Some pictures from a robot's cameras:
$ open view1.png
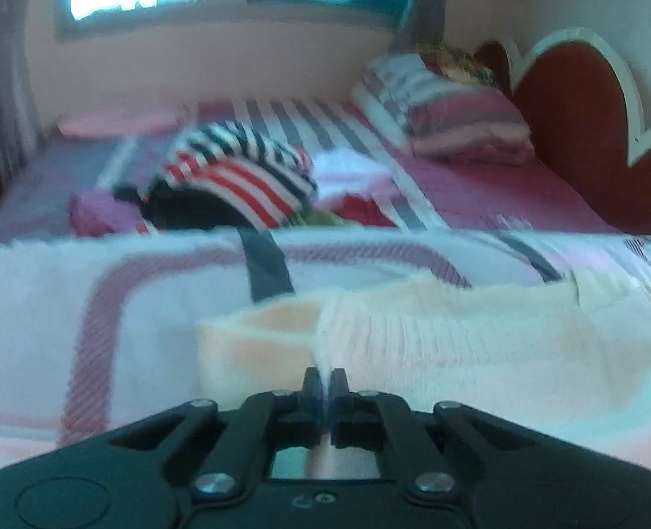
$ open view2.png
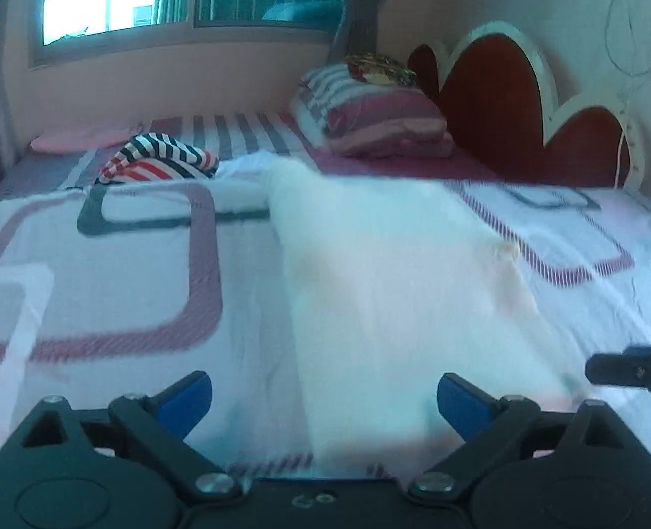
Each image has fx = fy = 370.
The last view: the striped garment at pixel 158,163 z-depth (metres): 0.765
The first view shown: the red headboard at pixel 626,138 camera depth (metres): 0.892
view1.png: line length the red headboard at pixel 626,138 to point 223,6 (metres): 1.627
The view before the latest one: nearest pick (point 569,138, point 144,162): point 144,162
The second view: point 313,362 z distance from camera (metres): 0.210
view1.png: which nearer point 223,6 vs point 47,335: point 47,335
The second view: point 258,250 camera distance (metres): 0.300
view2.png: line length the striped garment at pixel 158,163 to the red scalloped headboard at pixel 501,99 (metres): 1.226
